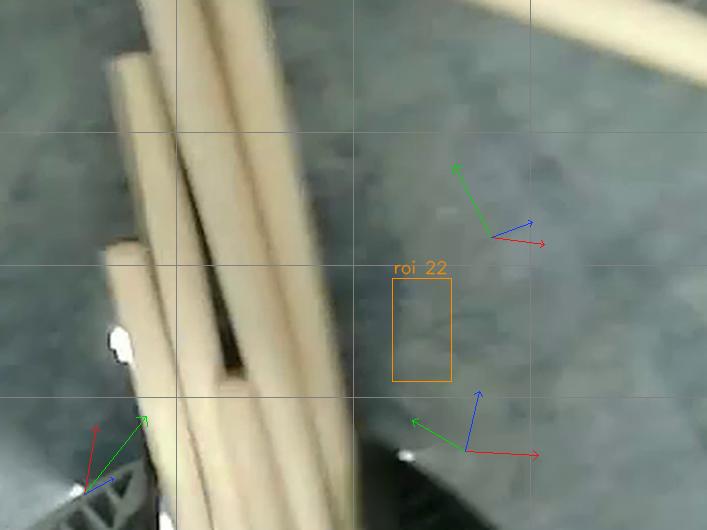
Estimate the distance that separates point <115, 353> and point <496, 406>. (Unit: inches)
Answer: approx 1.9 inches
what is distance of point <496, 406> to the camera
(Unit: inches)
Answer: Depth: 4.6 inches.
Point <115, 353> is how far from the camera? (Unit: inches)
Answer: I'd estimate 4.1 inches.
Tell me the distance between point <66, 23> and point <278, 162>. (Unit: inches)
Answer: My estimate is 1.0 inches.
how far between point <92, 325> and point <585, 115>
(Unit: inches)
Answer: Estimated: 2.3 inches.
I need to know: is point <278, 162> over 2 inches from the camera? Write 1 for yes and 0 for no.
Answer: 1
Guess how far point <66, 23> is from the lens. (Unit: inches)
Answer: Close to 3.5 inches.
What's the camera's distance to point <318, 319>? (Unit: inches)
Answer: Estimated at 4.1 inches.
